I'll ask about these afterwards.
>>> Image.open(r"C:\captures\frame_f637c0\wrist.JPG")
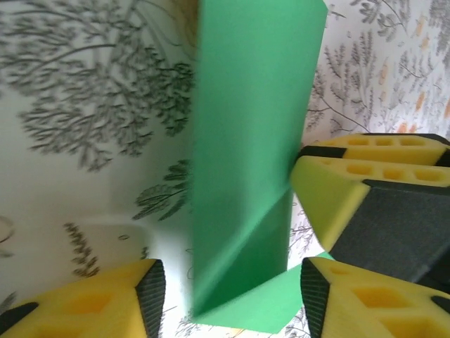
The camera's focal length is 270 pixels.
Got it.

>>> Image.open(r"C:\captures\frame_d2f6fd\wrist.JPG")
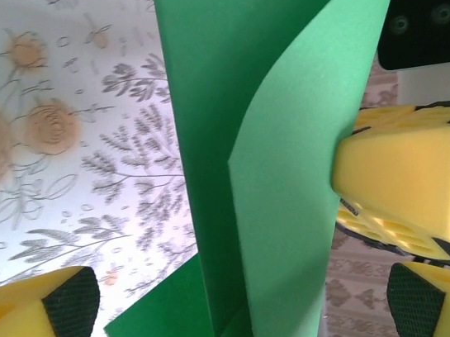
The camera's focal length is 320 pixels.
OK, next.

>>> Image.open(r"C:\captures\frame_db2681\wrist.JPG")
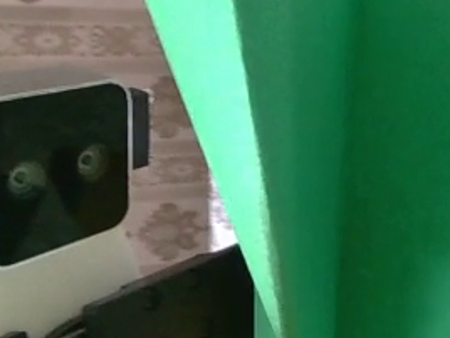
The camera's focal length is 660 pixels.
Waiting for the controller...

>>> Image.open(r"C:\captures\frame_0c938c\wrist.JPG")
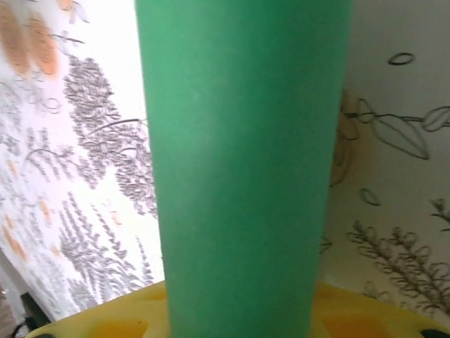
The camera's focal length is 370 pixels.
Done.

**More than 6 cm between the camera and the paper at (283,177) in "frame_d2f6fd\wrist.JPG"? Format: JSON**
{"value": true}

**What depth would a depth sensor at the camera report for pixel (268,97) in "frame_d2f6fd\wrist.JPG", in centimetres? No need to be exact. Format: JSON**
{"value_cm": 7}

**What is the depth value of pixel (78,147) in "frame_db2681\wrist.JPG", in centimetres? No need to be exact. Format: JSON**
{"value_cm": 17}

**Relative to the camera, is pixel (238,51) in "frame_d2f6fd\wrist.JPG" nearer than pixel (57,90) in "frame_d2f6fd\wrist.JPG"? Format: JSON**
{"value": true}

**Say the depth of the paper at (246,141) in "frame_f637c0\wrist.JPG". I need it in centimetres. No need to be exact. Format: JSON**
{"value_cm": 11}

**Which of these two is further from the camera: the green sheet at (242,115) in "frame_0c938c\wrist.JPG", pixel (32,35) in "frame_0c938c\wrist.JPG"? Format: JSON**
{"value": "pixel (32,35) in \"frame_0c938c\\wrist.JPG\""}

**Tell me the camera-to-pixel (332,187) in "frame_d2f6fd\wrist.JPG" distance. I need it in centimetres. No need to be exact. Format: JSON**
{"value_cm": 9}

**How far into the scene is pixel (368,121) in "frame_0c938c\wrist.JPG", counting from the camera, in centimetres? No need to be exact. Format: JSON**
{"value_cm": 7}

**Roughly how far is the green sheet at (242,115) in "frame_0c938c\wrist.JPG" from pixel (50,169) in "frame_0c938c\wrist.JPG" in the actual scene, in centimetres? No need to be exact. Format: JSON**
{"value_cm": 22}

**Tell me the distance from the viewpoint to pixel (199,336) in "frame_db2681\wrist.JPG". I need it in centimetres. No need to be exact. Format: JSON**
{"value_cm": 20}

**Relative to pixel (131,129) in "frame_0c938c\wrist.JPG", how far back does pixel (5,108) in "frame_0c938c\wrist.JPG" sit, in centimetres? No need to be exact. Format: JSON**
{"value_cm": 12}

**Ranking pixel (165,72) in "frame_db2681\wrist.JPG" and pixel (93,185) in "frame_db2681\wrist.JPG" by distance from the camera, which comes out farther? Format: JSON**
{"value": "pixel (165,72) in \"frame_db2681\\wrist.JPG\""}

